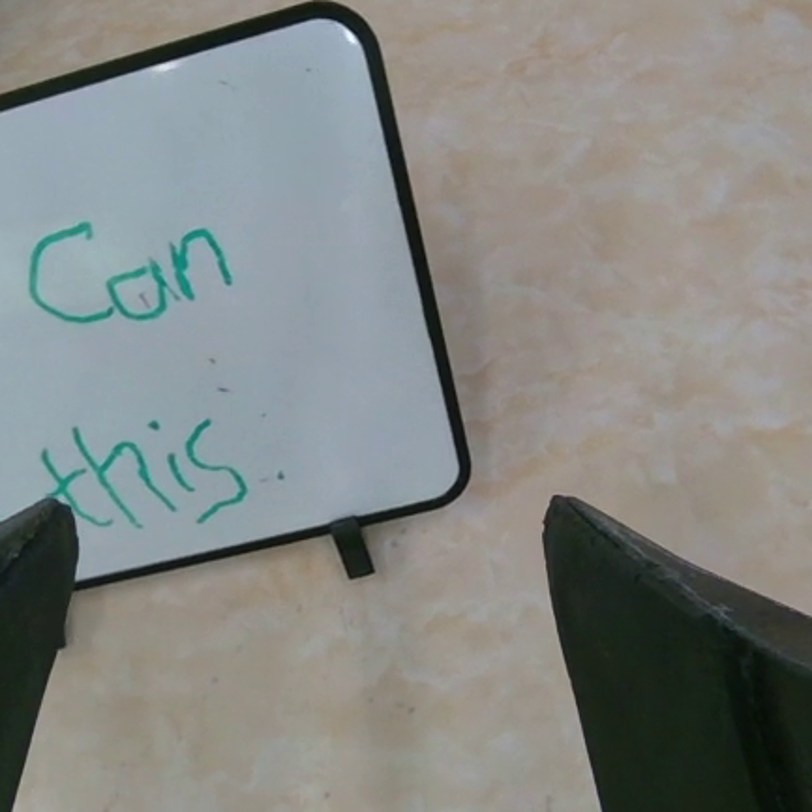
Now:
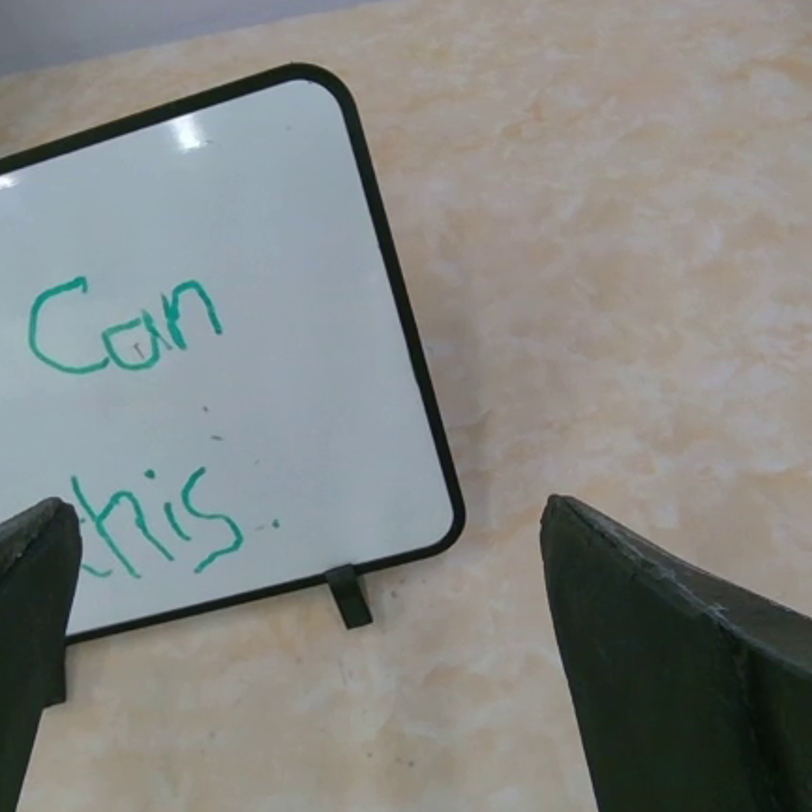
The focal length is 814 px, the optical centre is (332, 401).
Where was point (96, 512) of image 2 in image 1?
[98, 463]
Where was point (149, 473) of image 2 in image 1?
[153, 424]
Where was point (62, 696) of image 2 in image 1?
[63, 646]
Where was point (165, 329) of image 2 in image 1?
[173, 278]
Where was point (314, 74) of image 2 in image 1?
[336, 12]
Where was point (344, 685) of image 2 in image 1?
[344, 633]
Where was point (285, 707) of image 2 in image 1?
[287, 654]
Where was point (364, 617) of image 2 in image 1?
[366, 568]
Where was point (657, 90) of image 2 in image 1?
[666, 30]
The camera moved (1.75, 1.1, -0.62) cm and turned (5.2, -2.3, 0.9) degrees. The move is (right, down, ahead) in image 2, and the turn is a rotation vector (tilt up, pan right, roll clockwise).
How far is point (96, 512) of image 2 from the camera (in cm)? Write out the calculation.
Same point in image 1: (98, 463)
Lens distortion: small
Without the rotation = (98, 463) rotated by (-5.2, 2.3, -0.9) degrees = (132, 540)
Shift in x = 132 - 96 = 36 px
Pixels from centre = 132 - 332 = -200 px
Depth = (focal length * move right - pixels from centre * move ahead) / shift = (814 * 1.75 - (-200) * (-0.62)) / 36 = (1424.5 - 124) / 36 = 1300.5 / 36 = 36.1 cm
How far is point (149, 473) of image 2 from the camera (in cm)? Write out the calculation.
Same point in image 1: (153, 424)
Lens distortion: small
Without the rotation = (153, 424) rotated by (-5.2, 2.3, -0.9) degrees = (187, 500)
Shift in x = 187 - 149 = 38 px
Pixels from centre = 187 - 332 = -145 px
Depth = (focal length * move right - pixels from centre * move ahead) / shift = (814 * 1.75 - (-145) * (-0.62)) / 38 = (1424.5 - 89.9) / 38 = 1334.6 / 38 = 35.1 cm
